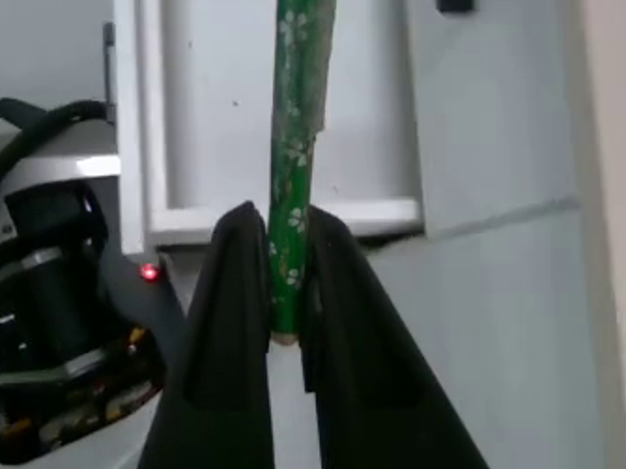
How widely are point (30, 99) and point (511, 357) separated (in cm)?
89.9

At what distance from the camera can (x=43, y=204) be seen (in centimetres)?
76.2

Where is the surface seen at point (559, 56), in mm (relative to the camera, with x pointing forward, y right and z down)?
(298, 113, -82)

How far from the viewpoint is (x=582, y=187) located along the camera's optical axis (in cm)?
26.7

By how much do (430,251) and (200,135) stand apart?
11.79 inches

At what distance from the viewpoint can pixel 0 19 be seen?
976 millimetres

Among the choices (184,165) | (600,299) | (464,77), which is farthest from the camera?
(184,165)

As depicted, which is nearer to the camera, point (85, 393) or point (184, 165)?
point (184, 165)

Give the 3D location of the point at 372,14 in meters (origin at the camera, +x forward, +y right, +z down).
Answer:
(0.671, 0.062, -0.238)

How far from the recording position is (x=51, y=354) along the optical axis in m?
0.749

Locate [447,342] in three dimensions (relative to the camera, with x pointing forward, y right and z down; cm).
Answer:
(44.7, 9.4, 7.8)

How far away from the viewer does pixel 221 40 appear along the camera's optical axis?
2.156 feet

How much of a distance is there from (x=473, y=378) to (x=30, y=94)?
872 millimetres

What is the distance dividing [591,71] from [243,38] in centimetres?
46.5

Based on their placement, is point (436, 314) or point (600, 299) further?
point (436, 314)

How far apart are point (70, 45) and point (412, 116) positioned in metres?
0.634

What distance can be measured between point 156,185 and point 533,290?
30.5cm

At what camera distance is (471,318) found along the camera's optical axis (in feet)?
1.336

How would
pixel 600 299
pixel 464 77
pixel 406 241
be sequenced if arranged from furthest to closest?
pixel 406 241 → pixel 464 77 → pixel 600 299

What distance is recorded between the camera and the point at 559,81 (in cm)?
30.0

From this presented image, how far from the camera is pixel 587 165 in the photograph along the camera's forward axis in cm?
26.3

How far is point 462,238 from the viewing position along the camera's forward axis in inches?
16.42
